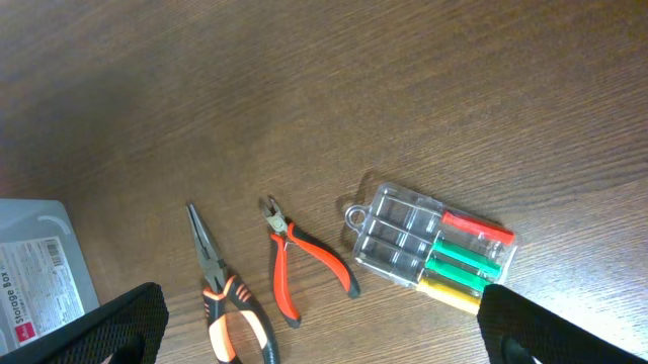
Question: Would the pliers located at <226, 287> sit on the left once the photo is rotated through 180 degrees?
Answer: no

Question: Sweeping a vertical line from the image's left edge toward its right, would it reach the pliers located at <226, 287> before the white label located at <42, 299>?
Answer: no

Question: To keep clear of the white label located at <42, 299>, should the operator jog the gripper to the right or left, as seen in the camera image?
Answer: right

